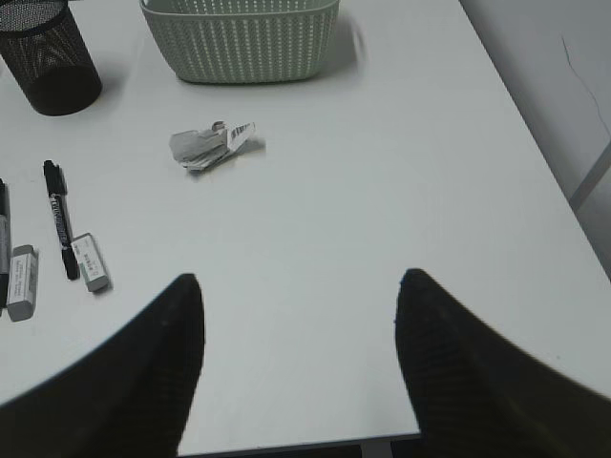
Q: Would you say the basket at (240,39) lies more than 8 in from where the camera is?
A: yes
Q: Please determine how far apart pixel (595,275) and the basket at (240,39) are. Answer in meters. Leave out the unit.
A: 0.362
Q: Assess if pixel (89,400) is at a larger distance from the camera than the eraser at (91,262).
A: no
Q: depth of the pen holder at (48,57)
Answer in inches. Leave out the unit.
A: 16.9
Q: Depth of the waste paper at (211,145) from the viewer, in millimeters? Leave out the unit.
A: 424
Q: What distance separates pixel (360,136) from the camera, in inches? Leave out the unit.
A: 17.9
